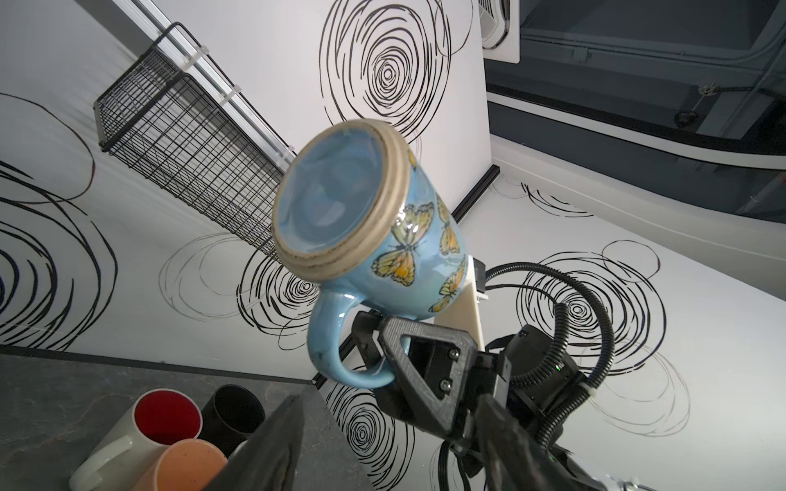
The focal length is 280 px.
If a fog effect that thickens with distance were added to this image, which of the blue mug at x=367, y=234 or the white mug at x=162, y=420 would stay more clearly visible?
The blue mug

If the true camera distance of the white mug at x=162, y=420 were mistakenly recorded as the distance of the blue mug at x=367, y=234, would the recorded value for the blue mug at x=367, y=234 be too high or too low?
Too high

Which one, the white mug at x=162, y=420 or the blue mug at x=367, y=234, is not the rightmost of the two?
The white mug

Should the operator aim the camera further right or left to push the white mug at x=162, y=420 out of the frame sooner?
Right

